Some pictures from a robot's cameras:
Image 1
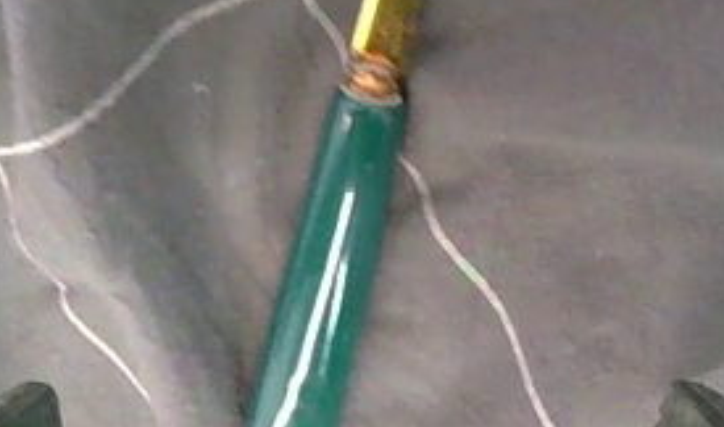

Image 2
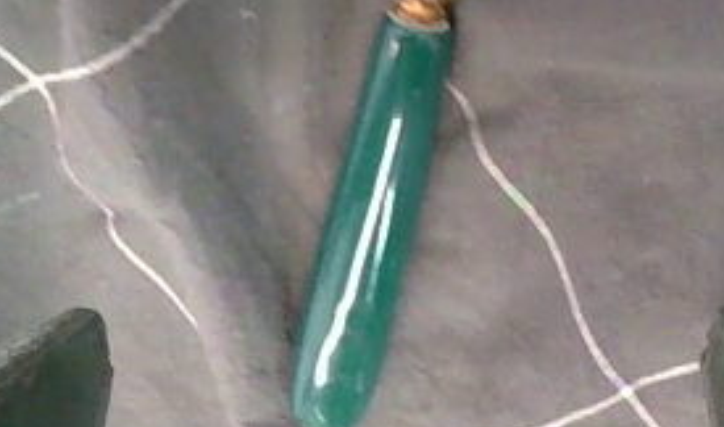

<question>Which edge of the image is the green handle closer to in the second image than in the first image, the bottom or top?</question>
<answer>top</answer>
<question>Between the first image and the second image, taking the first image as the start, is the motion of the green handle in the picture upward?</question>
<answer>yes</answer>
